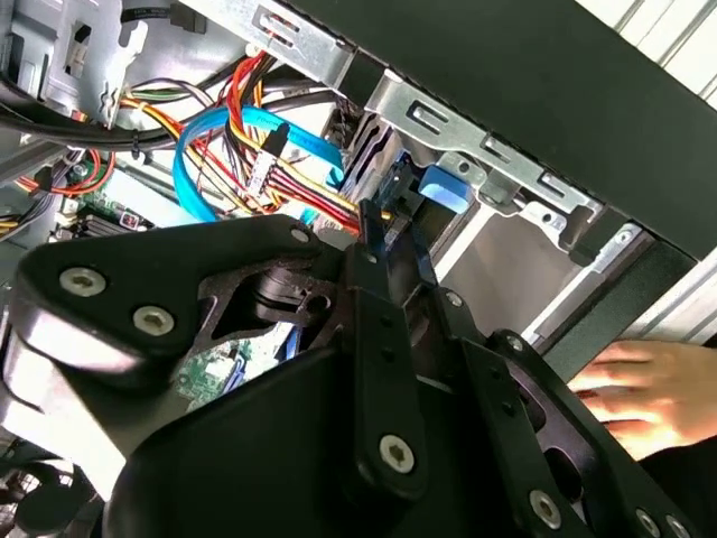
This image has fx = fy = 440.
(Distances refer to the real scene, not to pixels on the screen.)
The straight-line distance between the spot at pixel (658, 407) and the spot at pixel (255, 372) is 34.1 cm.
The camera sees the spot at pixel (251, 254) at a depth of 9.6 cm.
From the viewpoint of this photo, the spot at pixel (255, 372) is 38.5 cm away.
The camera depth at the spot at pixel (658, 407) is 36.6 cm.
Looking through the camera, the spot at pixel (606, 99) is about 12.2 cm away.
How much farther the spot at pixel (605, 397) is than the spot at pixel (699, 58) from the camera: 9.7 cm.
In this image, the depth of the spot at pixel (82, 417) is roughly 6.6 cm.
